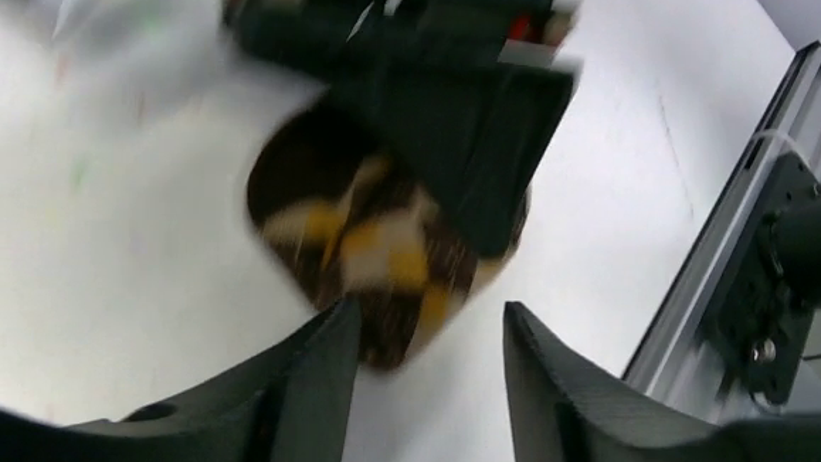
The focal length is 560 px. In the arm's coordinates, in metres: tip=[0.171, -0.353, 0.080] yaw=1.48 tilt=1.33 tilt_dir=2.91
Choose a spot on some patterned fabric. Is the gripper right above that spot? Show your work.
Patterned fabric: pixel (348, 220)
Spot straight below the gripper: (336, 357)
Error right in the picture: about -0.009 m (measured parallel to the ground, though from here the point appears right of the landing spot)
Error up in the picture: about 0.045 m
Picture right, in the arm's axes = (cos(yaw), sin(yaw)) = (cos(1.48), sin(1.48)) = (0.091, 0.996)
Picture up, in the arm's axes = (-sin(yaw), cos(yaw)) = (-0.996, 0.091)
Move = error right * picture right + error up * picture up = -0.009 * (0.091, 0.996) + 0.045 * (-0.996, 0.091) = (-0.046, -0.005) m
Goal = tip + move = (0.171, -0.353) + (-0.046, -0.005) = (0.125, -0.358) m
Distance to move = sqrt((-0.046)^2 + (-0.005)^2) = 0.046 m
Lined up (within 0.02 m)? 0.046 >= 0.02, so no
